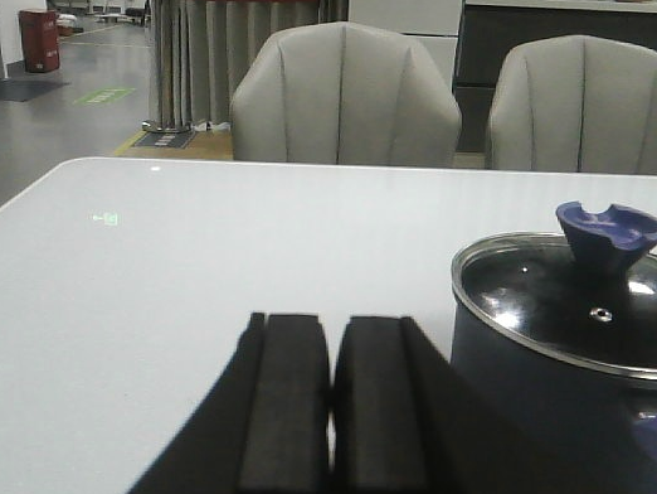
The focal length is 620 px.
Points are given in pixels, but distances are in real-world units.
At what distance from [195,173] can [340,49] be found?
0.627 m

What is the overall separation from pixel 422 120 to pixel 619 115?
1.400ft

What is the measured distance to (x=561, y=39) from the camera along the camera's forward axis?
132.9 centimetres

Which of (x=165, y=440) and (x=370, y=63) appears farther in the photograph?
(x=370, y=63)

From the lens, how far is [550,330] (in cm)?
33.0

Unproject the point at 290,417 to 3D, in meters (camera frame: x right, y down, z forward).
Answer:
(-0.005, 0.023, 0.086)

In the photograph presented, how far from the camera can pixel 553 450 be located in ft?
1.110

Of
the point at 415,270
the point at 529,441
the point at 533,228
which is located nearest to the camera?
the point at 529,441

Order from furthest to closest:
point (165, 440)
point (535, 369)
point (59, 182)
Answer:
1. point (59, 182)
2. point (165, 440)
3. point (535, 369)

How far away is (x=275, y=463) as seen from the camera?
78 mm

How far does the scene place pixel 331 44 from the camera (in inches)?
52.01

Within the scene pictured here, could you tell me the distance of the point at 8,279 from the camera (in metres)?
0.546

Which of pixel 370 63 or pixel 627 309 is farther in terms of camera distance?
pixel 370 63

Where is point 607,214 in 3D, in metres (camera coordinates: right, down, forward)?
(0.172, -0.020, 0.380)

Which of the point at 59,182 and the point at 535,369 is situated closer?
the point at 535,369

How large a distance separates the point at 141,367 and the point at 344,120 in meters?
0.990

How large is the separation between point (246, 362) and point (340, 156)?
1.288m

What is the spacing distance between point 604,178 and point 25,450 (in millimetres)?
818

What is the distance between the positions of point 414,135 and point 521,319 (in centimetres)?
98.5

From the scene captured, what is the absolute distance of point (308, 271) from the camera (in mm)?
585

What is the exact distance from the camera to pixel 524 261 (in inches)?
16.33

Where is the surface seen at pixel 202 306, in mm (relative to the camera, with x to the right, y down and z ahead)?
(-105, 49, 519)

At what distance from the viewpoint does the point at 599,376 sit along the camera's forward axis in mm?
306
